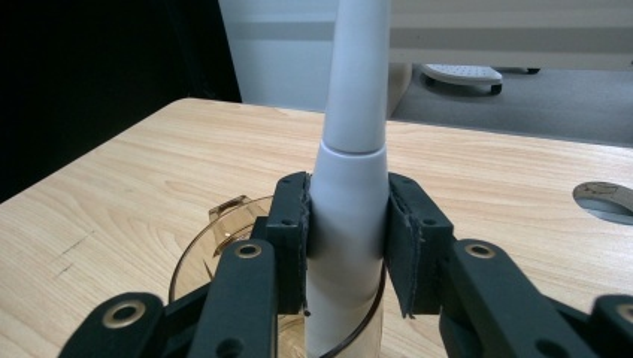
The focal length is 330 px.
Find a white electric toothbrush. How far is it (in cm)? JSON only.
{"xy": [350, 182], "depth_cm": 8.4}
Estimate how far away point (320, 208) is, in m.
0.090
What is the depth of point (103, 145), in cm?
43.4
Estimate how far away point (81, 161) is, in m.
0.402
